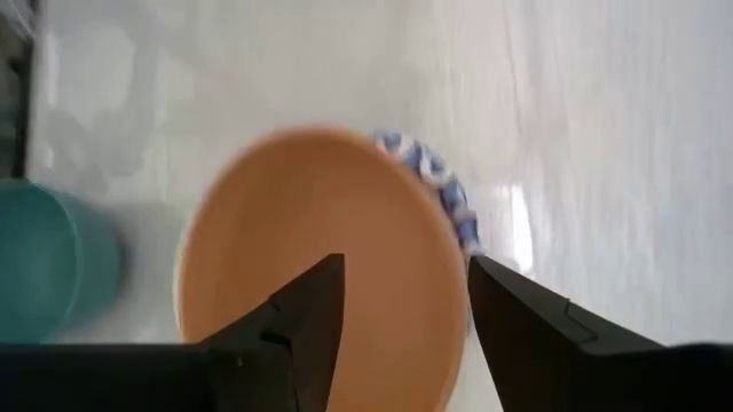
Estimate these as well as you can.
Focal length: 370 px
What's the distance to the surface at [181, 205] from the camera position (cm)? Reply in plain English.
The camera sees the surface at [181, 205] at a depth of 36.7 centimetres.

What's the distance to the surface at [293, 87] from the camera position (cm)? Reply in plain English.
The camera sees the surface at [293, 87] at a depth of 35.0 centimetres.

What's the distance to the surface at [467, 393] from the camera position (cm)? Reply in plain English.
The camera sees the surface at [467, 393] at a depth of 29.4 centimetres.

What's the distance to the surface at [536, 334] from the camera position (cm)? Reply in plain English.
The camera sees the surface at [536, 334] at a depth of 7.0 centimetres.

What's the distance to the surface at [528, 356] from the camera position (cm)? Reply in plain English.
The camera sees the surface at [528, 356] at a depth of 7.3 centimetres.

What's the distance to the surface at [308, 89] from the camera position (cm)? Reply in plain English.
The camera sees the surface at [308, 89] at a depth of 34.7 centimetres.

